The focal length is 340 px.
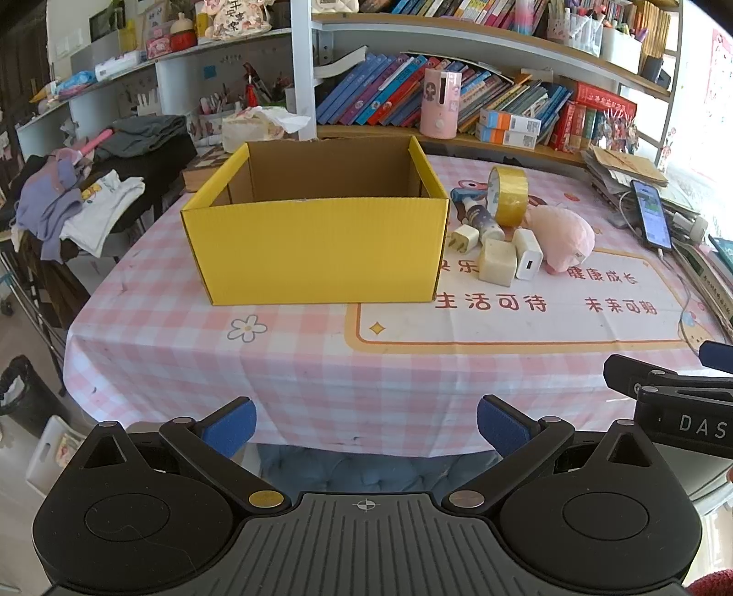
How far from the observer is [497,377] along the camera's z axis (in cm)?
29.6

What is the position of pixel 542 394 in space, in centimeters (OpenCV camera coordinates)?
(17.4, 7.7, 30.4)

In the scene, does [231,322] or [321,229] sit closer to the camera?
[321,229]

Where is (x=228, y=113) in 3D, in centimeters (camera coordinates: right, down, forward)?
(-39.3, -57.1, 77.9)

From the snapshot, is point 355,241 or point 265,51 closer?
point 355,241

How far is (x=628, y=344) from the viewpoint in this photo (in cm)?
31.4

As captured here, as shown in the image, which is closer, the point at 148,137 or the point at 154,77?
the point at 148,137

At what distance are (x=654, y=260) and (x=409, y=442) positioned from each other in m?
0.537

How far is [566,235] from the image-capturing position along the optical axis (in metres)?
0.364

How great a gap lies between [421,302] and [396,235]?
89mm

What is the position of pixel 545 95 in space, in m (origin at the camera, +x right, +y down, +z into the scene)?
(0.445, -0.556, 0.639)

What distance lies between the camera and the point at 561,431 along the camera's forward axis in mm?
81

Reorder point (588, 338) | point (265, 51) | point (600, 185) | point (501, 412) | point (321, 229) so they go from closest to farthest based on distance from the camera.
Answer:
point (501, 412)
point (321, 229)
point (588, 338)
point (600, 185)
point (265, 51)

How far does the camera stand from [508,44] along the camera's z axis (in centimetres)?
58.9

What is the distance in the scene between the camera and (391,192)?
1.548 ft

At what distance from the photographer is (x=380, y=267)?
0.318m

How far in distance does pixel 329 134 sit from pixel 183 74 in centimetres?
53.1

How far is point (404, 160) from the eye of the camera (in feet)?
1.435

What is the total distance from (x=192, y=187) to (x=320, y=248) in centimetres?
44.0

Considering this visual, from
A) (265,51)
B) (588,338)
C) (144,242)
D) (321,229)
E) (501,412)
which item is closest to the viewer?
(501,412)

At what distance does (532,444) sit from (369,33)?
1034 millimetres

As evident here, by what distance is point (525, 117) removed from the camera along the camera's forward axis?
2.113 feet

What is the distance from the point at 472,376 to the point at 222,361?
0.774ft
